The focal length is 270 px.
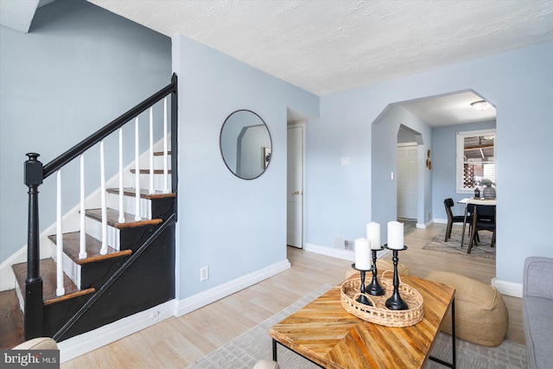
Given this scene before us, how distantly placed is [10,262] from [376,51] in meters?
3.65

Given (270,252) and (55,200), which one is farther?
(270,252)

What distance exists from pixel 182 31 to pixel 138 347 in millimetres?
2408

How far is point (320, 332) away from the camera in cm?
115

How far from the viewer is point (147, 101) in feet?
6.68

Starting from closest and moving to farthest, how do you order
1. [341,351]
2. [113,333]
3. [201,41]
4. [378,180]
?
[341,351] → [113,333] → [201,41] → [378,180]

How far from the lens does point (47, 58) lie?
7.61 feet

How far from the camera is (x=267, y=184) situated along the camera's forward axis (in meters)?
3.10

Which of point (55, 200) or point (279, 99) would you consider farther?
point (279, 99)

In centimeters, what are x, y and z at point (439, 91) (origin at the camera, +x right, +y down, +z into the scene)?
(182, -104, 297)

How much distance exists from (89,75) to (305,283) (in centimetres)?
303

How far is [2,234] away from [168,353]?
167 cm

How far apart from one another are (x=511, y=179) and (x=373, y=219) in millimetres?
1480

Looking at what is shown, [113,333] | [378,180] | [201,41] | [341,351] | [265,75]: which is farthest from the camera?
[378,180]

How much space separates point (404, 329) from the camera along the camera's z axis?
3.82ft

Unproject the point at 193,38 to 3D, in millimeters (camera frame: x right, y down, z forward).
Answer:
(-720, -1262, 2295)

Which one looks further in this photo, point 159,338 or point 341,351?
point 159,338

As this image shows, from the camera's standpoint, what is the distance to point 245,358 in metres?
1.71

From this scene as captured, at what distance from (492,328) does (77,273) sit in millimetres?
2771

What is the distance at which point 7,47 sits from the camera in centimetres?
213

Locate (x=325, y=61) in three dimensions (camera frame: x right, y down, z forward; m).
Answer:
(0.51, -1.27, 2.76)

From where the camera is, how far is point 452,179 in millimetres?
6477

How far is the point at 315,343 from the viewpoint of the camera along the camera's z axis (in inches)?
42.3
